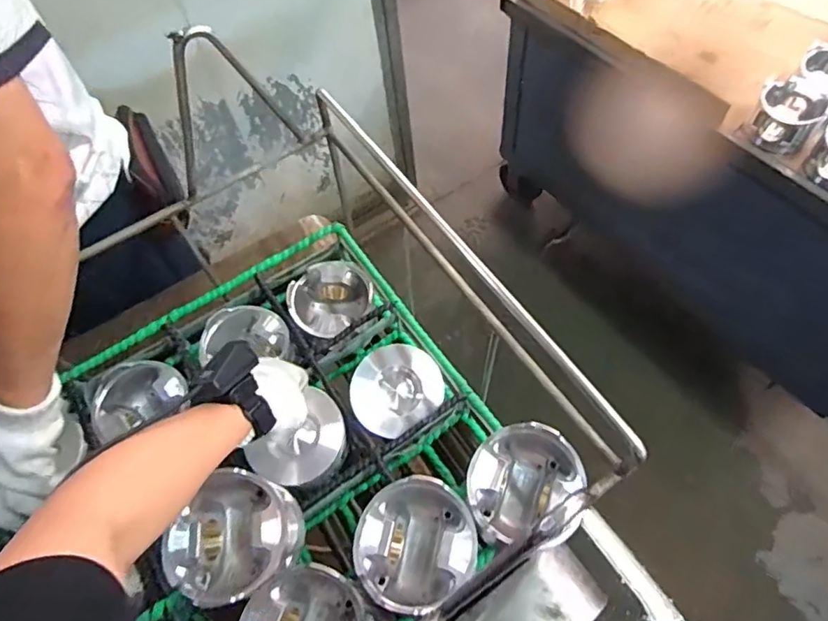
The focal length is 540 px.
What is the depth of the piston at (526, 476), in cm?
54.4
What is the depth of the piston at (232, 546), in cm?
53.0
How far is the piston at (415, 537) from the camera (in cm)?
52.4
